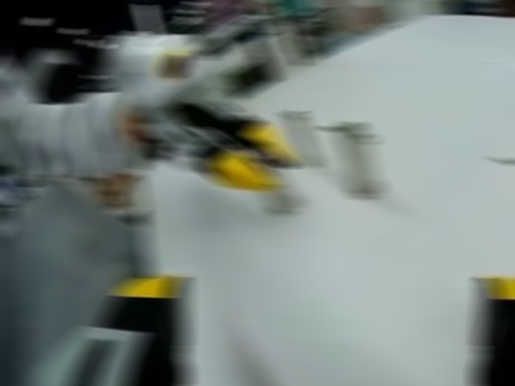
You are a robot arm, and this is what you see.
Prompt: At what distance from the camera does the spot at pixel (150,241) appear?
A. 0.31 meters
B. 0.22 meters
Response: A. 0.31 meters

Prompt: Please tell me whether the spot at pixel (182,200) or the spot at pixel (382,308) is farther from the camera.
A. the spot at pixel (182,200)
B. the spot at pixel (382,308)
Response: A. the spot at pixel (182,200)

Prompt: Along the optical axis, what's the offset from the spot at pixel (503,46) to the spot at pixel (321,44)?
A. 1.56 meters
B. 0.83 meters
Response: A. 1.56 meters

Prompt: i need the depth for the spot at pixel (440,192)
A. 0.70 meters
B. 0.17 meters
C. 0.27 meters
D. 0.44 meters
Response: B. 0.17 meters

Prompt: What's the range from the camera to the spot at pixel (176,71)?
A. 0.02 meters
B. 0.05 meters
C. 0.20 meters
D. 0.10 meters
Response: C. 0.20 meters

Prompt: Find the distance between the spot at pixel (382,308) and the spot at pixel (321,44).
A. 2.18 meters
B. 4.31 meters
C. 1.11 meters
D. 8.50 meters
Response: A. 2.18 meters

